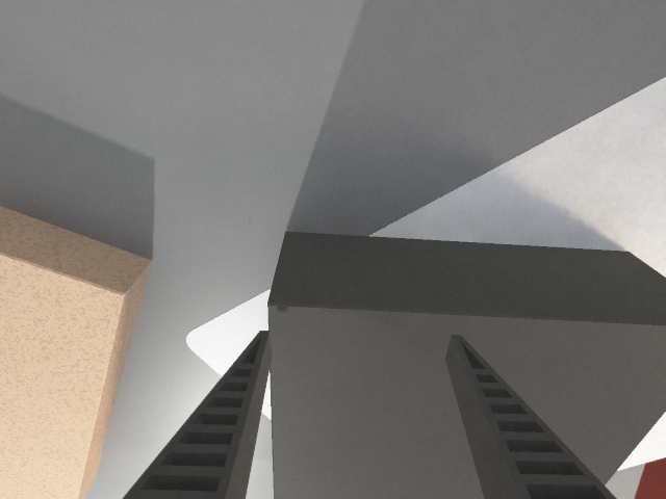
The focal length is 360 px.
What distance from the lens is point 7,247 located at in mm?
164

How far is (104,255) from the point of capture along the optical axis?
186mm

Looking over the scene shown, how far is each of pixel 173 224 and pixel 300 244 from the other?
0.226 feet

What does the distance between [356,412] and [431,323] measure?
6.1 centimetres

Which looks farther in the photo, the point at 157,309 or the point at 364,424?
the point at 157,309

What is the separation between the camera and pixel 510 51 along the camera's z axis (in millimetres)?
149

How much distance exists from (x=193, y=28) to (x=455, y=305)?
0.153 meters

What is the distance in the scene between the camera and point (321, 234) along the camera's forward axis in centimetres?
18.9

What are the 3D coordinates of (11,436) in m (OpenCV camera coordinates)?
(-0.202, 0.118, 0.227)

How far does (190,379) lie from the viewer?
248mm

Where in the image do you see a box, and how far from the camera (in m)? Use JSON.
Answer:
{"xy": [392, 341], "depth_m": 0.147}

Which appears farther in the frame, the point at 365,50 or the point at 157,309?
the point at 157,309

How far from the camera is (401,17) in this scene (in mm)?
143

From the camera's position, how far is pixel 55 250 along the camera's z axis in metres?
0.175

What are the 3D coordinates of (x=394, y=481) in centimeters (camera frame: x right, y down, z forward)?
(3.4, 12.9, 19.9)

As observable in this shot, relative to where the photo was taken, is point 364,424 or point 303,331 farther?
point 364,424

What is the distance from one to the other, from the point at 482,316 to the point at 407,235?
0.064 m

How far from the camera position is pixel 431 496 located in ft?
0.680
